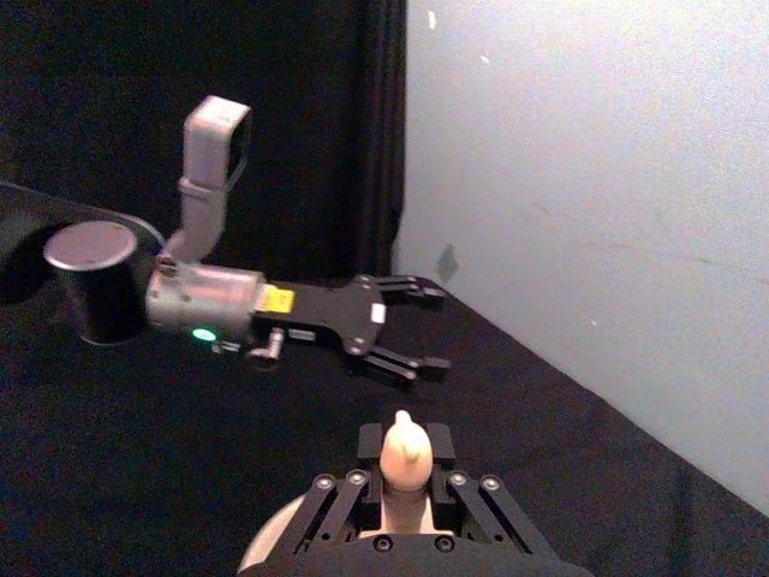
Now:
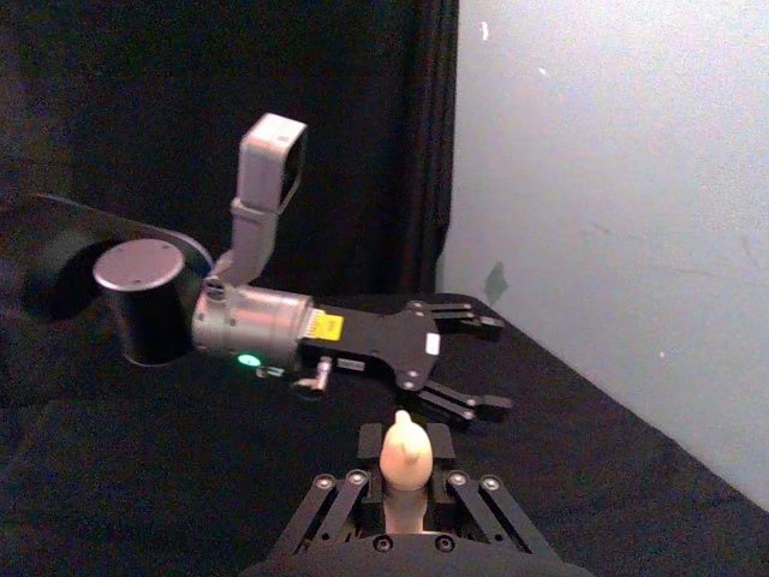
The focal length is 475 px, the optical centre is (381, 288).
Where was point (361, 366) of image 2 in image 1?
[311, 335]
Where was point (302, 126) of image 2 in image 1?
[245, 108]
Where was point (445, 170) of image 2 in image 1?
[397, 154]
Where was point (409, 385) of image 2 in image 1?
[356, 350]
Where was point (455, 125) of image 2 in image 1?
[407, 111]
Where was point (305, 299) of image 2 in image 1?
[257, 276]
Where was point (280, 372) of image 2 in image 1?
[235, 346]
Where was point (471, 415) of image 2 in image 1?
[413, 375]
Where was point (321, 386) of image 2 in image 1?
[273, 355]
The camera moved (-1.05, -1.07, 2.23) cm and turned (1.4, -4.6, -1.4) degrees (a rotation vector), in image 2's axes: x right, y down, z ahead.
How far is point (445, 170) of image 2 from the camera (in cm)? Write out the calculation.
Same point in image 1: (397, 154)
Lens distortion: small
With the camera's turn undone = (397, 154) rotated by (-1.4, 4.6, 1.4) degrees = (438, 167)
Disparity in x = 438 - 445 = -7 px, too small to triangulate
Depth ≈ 93.7 cm
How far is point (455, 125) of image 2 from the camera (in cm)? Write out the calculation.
Same point in image 1: (407, 111)
Lens distortion: small
With the camera's turn undone = (407, 111) rotated by (-1.4, 4.6, 1.4) degrees = (449, 124)
Disparity in x = 449 - 455 = -6 px, too small to triangulate
Depth ≈ 92.0 cm
